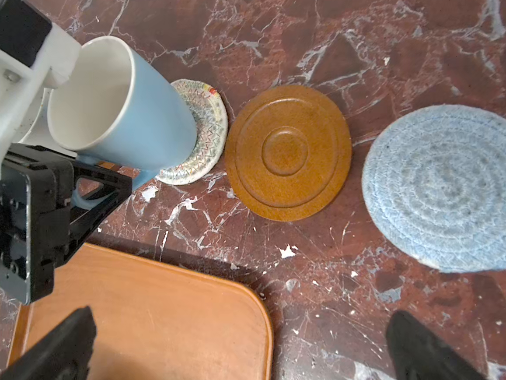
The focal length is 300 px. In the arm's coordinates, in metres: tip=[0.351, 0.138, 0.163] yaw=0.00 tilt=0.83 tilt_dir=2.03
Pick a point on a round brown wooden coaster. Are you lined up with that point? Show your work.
Round brown wooden coaster: pixel (289, 143)
Going straight down, the gripper lands at: (321, 271)
Gap right in the picture: about -0.018 m
Gap up in the picture: about 0.096 m
Picture right, in the arm's axes = (cos(yaw), sin(yaw)) = (cos(0.00), sin(0.00)) = (1.000, 0.000)
Picture up, in the arm's axes = (-sin(yaw), cos(yaw)) = (0.000, 1.000)
Move = gap right * picture right + gap up * picture up = -0.018 * (1.000, 0.000) + 0.096 * (0.000, 1.000) = (-0.018, 0.096) m
New position = tip + move = (0.351, 0.138) + (-0.018, 0.096) = (0.333, 0.234) m
Length of the move = sqrt((-0.018)^2 + 0.096^2) = 0.098 m
Lined up (within 0.02 m)? 0.098 >= 0.02, so no
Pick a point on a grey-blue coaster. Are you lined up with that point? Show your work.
Grey-blue coaster: pixel (458, 183)
Going straight down, the gripper lands at: (321, 271)
Gap right in the picture: about 0.095 m
Gap up in the picture: about 0.055 m
Picture right, in the arm's axes = (cos(yaw), sin(yaw)) = (cos(0.00), sin(0.00)) = (1.000, 0.000)
Picture up, in the arm's axes = (-sin(yaw), cos(yaw)) = (0.000, 1.000)
Move = gap right * picture right + gap up * picture up = 0.095 * (1.000, 0.000) + 0.055 * (0.000, 1.000) = (0.095, 0.055) m
New position = tip + move = (0.351, 0.138) + (0.095, 0.055) = (0.446, 0.193) m
Length of the move = sqrt(0.095^2 + 0.055^2) = 0.110 m
Lined up (within 0.02 m)? 0.110 >= 0.02, so no
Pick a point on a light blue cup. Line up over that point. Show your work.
Light blue cup: pixel (120, 116)
Going straight down, the gripper lands at: (321, 271)
Gap right in the picture: about -0.099 m
Gap up in the picture: about 0.096 m
Picture right, in the arm's axes = (cos(yaw), sin(yaw)) = (cos(0.00), sin(0.00)) = (1.000, 0.000)
Picture up, in the arm's axes = (-sin(yaw), cos(yaw)) = (0.000, 1.000)
Move = gap right * picture right + gap up * picture up = -0.099 * (1.000, 0.000) + 0.096 * (0.000, 1.000) = (-0.099, 0.096) m
New position = tip + move = (0.351, 0.138) + (-0.099, 0.096) = (0.252, 0.234) m
Length of the move = sqrt((-0.099)^2 + 0.096^2) = 0.138 m
Already lined up (within 0.02 m)? 0.138 >= 0.02, so no
